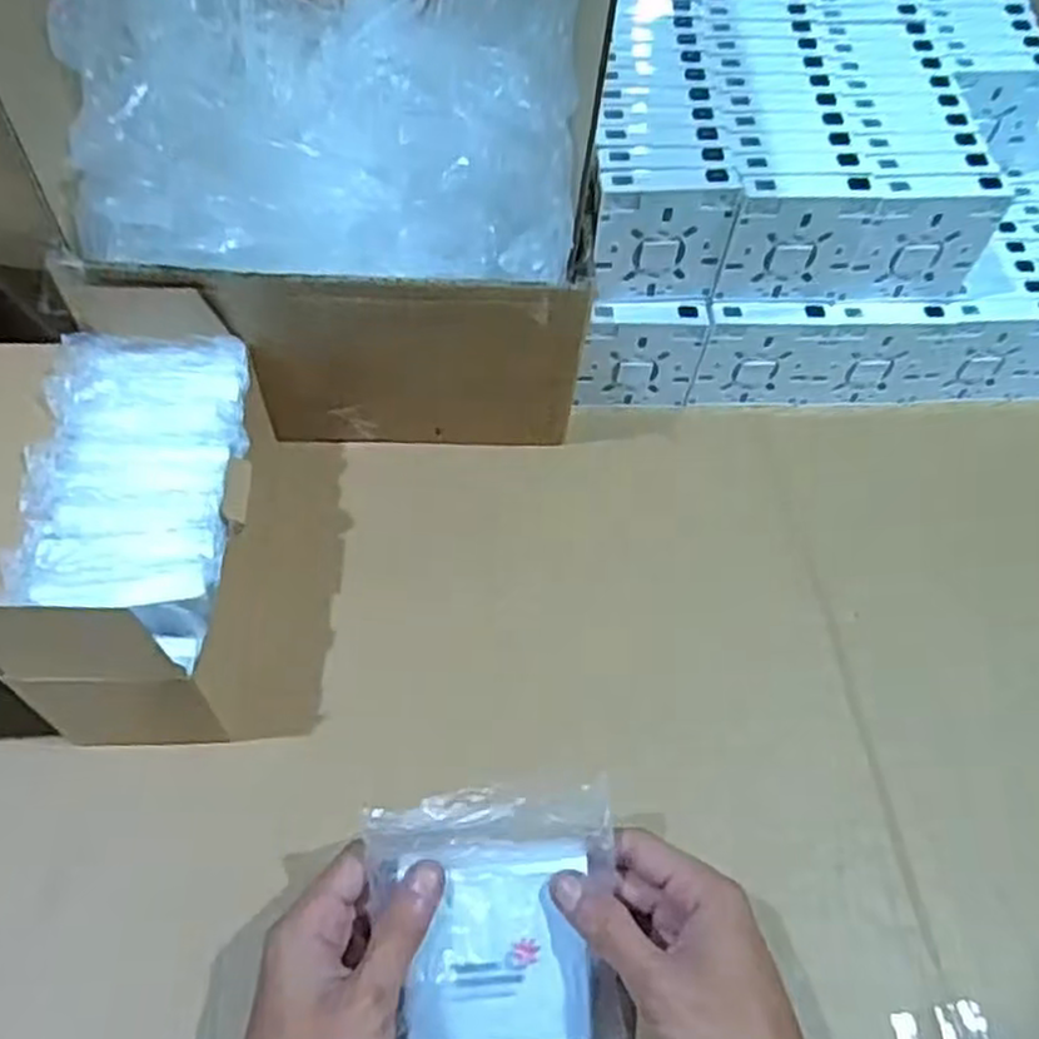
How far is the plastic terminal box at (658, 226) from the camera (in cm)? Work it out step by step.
Edge pixels: (595, 233), (731, 233)
True span ≈ 8.7 cm
Span in the image = 731 - 595 = 136 px
Focal length ≈ 850 px
Distance = focal length * true span / span in the image = 850 * 8.7 / 136 = 54.4 cm
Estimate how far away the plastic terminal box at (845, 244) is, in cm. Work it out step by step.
Edge pixels: (729, 237), (993, 235)
True span ≈ 17.3 cm
Span in the image = sqrt((993 - 729)^2 + (237 - 235)^2) = 264 px
Distance = focal length * true span / span in the image = 850 * 17.3 / 264 = 55.7 cm
